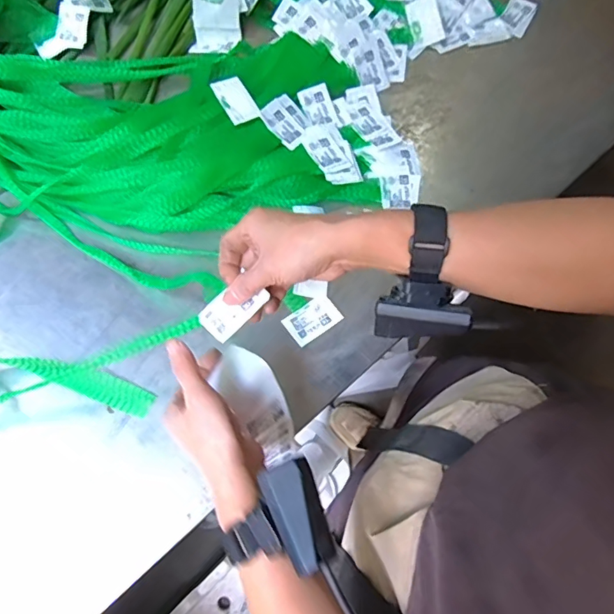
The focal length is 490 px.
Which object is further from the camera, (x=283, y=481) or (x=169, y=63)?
(x=169, y=63)

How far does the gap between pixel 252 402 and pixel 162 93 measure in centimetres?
46.5

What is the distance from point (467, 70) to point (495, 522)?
0.611 metres

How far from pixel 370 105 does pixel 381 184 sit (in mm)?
117

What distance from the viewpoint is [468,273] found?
1.179 feet

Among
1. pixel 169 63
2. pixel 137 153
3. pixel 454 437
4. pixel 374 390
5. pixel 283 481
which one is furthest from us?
pixel 374 390

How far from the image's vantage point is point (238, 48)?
65.8 cm

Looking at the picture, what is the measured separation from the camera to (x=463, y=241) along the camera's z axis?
351 mm

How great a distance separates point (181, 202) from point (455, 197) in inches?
13.20

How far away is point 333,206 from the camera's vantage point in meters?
0.600

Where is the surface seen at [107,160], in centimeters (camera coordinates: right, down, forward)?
(-23.0, -16.8, 55.8)

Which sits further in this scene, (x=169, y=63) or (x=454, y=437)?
(x=169, y=63)

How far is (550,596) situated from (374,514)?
22.4 centimetres

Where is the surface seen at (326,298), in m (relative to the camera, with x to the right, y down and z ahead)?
(0.021, -0.009, 0.558)

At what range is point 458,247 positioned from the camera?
35.3cm

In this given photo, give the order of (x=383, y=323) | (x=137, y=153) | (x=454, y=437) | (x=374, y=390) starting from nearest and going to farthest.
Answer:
1. (x=383, y=323)
2. (x=454, y=437)
3. (x=137, y=153)
4. (x=374, y=390)

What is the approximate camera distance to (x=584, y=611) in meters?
0.193

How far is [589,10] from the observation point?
0.745 m

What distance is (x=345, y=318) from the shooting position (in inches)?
21.75

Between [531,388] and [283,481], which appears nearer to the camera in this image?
[283,481]

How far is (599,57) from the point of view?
73.4 centimetres

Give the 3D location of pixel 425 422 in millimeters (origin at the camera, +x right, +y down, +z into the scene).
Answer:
(111, 109, 454)

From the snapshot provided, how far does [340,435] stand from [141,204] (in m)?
0.937
